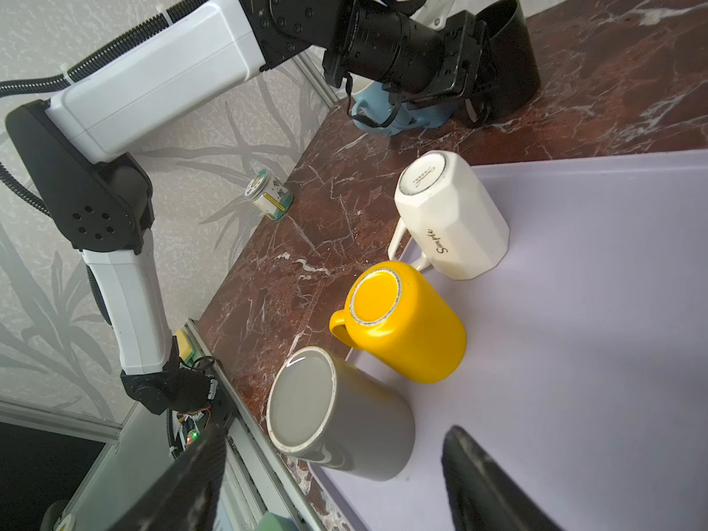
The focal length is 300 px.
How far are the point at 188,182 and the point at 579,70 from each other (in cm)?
76.1

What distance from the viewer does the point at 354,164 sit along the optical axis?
0.62m

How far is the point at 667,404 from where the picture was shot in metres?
0.20

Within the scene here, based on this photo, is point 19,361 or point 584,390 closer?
point 584,390

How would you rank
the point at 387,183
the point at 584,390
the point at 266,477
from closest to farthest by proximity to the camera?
1. the point at 584,390
2. the point at 266,477
3. the point at 387,183

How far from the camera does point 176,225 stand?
2.349 ft

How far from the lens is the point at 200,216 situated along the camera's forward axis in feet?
2.46

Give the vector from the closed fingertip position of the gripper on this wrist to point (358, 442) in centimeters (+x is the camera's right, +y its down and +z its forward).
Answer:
(1.2, 7.5, 13.4)

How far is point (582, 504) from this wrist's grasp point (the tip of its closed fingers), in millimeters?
205

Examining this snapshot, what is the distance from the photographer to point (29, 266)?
555mm

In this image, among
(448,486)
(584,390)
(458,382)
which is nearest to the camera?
(448,486)

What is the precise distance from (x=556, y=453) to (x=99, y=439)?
0.90 m

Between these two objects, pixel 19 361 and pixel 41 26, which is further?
pixel 19 361

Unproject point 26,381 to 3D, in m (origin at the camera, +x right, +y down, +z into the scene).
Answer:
(-0.697, 0.230, 0.574)

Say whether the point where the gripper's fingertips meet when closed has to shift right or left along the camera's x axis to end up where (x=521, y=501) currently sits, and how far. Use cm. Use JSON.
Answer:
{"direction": "right", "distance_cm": 4.5}

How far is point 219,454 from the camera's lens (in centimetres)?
8.0

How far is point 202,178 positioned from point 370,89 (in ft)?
1.58

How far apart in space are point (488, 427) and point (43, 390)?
0.87 metres

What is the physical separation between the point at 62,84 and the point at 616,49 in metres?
0.55

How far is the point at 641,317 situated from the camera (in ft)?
0.75

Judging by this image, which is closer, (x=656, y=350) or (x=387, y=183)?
(x=656, y=350)

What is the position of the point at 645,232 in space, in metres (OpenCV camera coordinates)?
(0.226, -0.024, 0.254)

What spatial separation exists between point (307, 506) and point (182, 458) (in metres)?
0.30

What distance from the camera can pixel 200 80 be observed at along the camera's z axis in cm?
24.4

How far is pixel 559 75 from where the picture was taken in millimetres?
396

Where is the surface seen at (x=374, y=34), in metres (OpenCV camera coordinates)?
(0.017, -0.194, 0.272)

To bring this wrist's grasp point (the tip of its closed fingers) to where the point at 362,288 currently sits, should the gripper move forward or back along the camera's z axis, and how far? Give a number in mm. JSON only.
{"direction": "forward", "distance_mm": 177}
